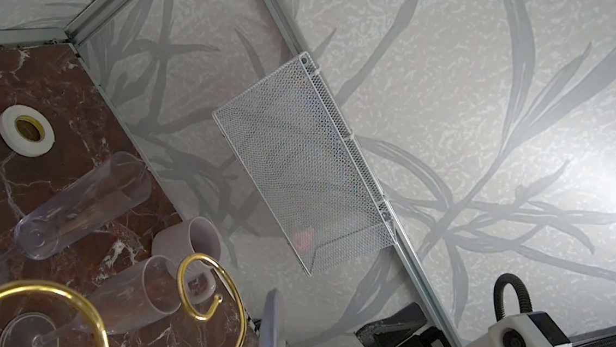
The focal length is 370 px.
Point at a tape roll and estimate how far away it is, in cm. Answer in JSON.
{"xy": [24, 128], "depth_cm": 53.2}
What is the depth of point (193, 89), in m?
0.75
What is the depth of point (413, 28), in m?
0.63
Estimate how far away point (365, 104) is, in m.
0.69
